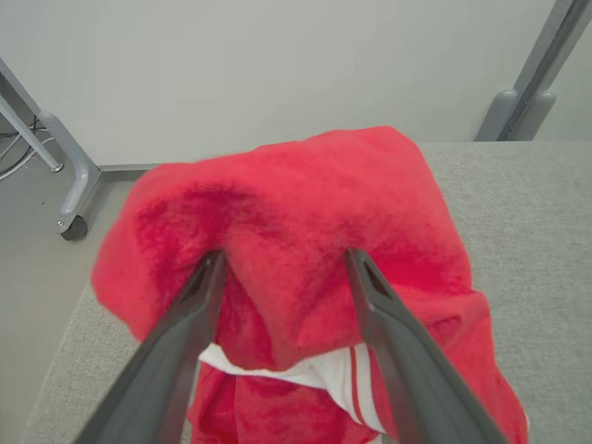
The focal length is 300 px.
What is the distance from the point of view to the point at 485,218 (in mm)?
247

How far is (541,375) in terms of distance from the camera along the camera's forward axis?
0.561 ft

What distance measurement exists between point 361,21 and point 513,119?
377 mm

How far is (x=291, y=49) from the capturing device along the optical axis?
1.768 ft

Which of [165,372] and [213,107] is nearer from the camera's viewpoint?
[165,372]

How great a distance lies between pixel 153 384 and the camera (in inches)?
2.32

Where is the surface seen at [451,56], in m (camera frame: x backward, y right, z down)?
(-0.530, 0.270, -0.287)

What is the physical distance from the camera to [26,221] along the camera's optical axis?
81.1 cm

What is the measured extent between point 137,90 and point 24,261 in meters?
0.530

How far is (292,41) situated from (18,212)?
893mm

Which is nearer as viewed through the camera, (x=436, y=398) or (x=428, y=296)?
(x=436, y=398)

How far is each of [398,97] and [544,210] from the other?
418mm

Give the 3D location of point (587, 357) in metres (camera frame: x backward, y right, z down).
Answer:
(-0.174, 0.178, 0.083)

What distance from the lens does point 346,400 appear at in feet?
0.437

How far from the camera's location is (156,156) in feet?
2.511

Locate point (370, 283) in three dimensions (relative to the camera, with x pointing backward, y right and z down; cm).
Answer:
(-8.4, 2.1, 1.7)

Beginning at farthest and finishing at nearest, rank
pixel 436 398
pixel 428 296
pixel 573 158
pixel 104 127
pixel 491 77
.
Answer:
1. pixel 104 127
2. pixel 491 77
3. pixel 573 158
4. pixel 428 296
5. pixel 436 398

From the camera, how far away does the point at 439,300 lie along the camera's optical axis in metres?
0.110

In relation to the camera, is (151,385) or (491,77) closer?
(151,385)

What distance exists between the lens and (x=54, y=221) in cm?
79.8

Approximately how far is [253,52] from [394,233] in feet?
1.797

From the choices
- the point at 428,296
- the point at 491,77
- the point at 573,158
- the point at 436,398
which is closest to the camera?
the point at 436,398

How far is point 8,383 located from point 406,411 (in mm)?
828
